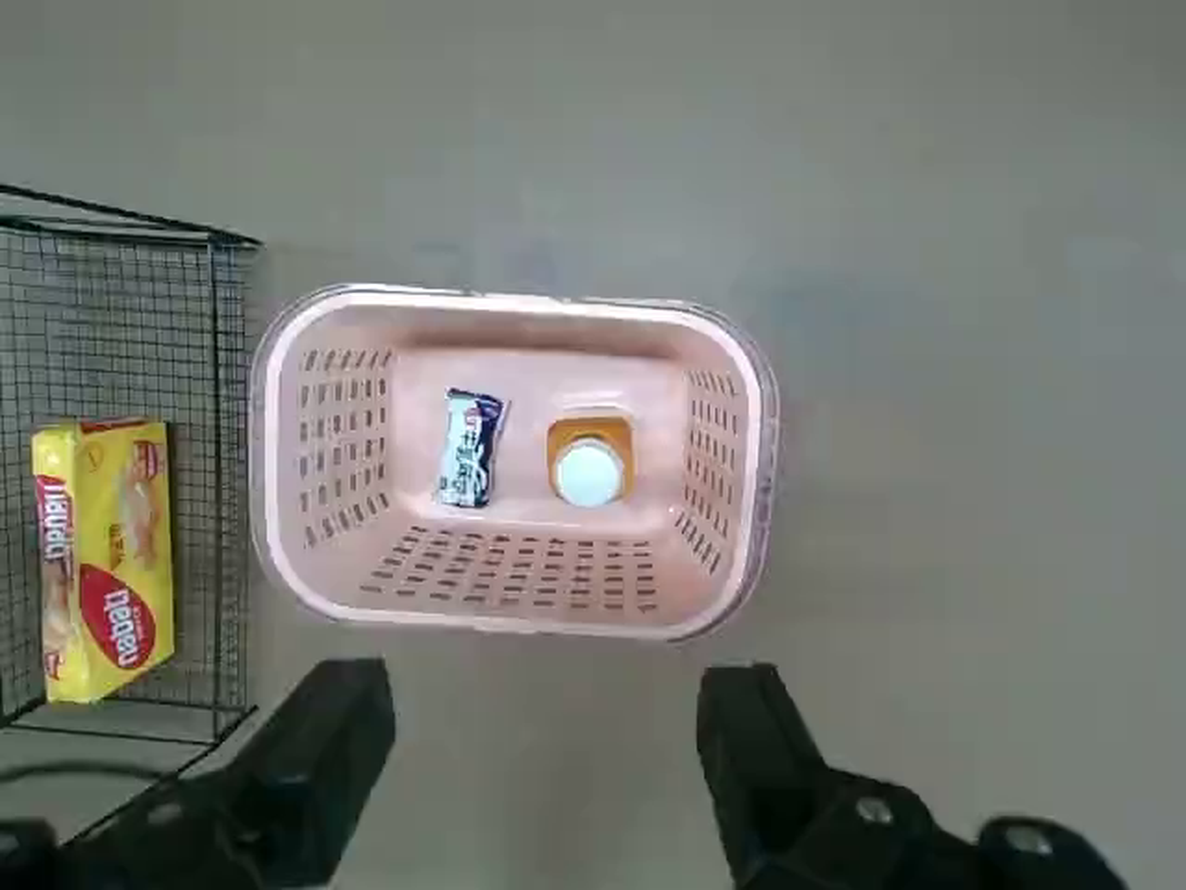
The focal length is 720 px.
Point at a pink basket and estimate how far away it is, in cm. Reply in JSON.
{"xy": [356, 366], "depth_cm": 49.9}
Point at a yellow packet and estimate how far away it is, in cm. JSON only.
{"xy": [100, 473], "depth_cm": 51.3}
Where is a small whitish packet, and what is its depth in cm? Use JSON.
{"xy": [475, 416], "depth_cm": 55.5}
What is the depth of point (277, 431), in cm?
40.8
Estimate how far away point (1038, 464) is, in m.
0.57
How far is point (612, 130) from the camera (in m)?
0.55
